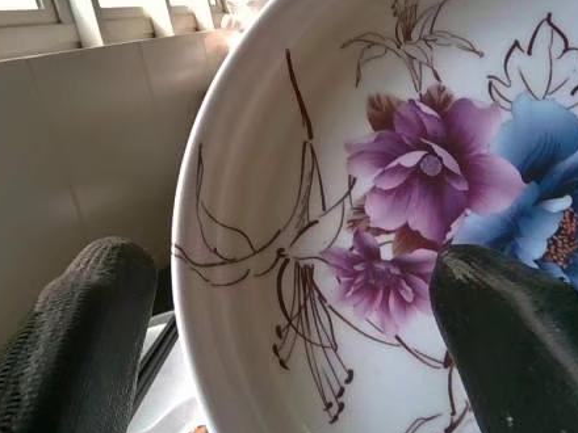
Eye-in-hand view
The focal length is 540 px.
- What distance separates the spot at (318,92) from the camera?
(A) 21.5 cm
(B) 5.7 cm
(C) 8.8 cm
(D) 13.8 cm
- D
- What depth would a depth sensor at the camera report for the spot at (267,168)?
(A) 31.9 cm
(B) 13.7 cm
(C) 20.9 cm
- B
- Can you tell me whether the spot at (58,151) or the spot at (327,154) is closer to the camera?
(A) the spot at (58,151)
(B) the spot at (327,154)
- B
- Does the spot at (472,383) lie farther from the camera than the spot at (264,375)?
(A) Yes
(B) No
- B
